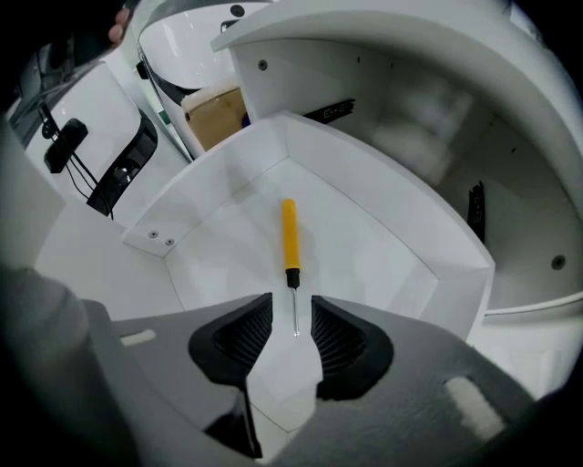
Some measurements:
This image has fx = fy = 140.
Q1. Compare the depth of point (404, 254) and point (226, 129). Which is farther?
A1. Point (226, 129)

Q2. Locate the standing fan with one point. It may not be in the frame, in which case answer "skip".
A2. skip

